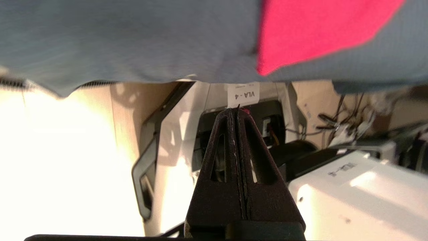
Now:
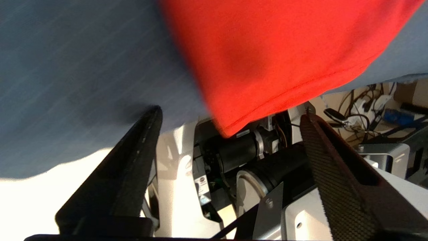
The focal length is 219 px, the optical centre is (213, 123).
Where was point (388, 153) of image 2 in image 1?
[377, 148]
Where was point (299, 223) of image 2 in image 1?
[301, 198]
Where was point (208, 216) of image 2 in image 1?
hidden
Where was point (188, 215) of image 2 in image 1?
[181, 208]
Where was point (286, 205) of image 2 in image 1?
[290, 180]
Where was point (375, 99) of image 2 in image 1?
[356, 125]
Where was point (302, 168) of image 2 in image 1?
[301, 155]
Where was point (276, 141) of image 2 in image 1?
[270, 146]
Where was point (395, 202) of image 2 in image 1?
on the gripper
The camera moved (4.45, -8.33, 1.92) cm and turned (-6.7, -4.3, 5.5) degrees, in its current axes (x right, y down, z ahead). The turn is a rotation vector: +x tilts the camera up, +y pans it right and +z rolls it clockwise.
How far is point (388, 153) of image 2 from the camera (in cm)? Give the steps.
In image 1: (377, 148)
Lens distortion: small
Corrected for the turn = (377, 148) rotated by (6.7, 4.3, -5.5) degrees = (404, 105)
Parallax in y = 105 - 153 = -48 px
Pixels from centre = 105 - 123 = -18 px
Depth = (focal length × move down - pixels from centre × move ahead) / parallax = (219 × (-8.33) - (-18) × 1.92) / (-48) = (-1824.27 - (-34.56)) / (-48) = -1789.71 / (-48) = 37.3 cm
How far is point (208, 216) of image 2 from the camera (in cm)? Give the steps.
In image 1: hidden, so can't triangulate
Estimated depth ≈ 62.2 cm
